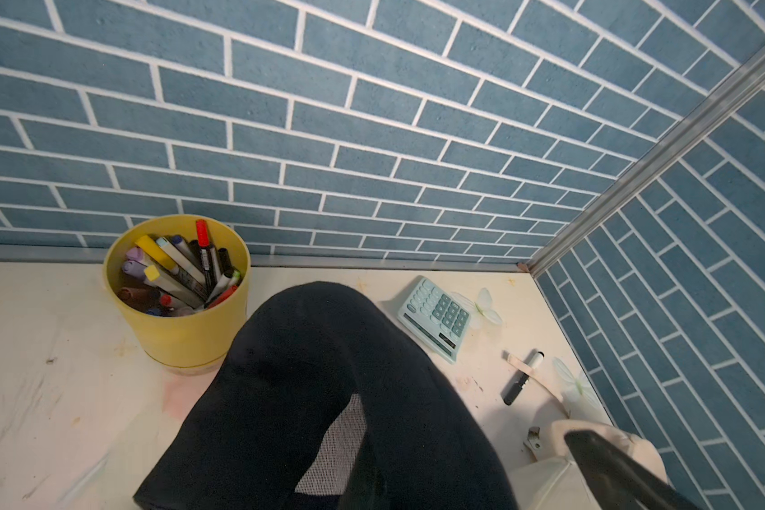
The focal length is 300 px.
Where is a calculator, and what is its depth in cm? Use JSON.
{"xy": [434, 317], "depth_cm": 54.0}
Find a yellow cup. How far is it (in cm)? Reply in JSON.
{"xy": [187, 343], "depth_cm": 30.2}
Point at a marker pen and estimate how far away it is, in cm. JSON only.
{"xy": [169, 249], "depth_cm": 31.8}
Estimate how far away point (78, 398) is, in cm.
32.7
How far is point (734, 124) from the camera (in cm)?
49.5
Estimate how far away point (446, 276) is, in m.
0.642
